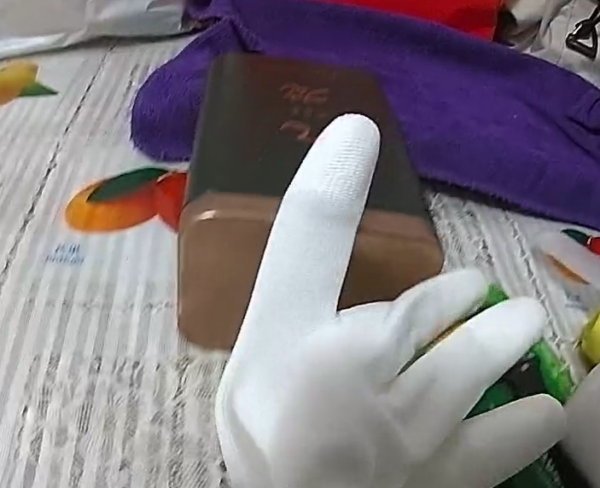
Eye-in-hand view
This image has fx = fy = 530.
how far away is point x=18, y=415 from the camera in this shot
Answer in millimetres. Approximately 151 mm.
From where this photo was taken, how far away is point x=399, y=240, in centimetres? Approximately 15.5 cm.
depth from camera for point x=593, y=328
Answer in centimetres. Approximately 19.0 cm.
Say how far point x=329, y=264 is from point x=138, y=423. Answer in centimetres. Approximately 8.2 cm.
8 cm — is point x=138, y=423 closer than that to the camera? No.
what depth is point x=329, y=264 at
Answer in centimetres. Approximately 13.7 cm.
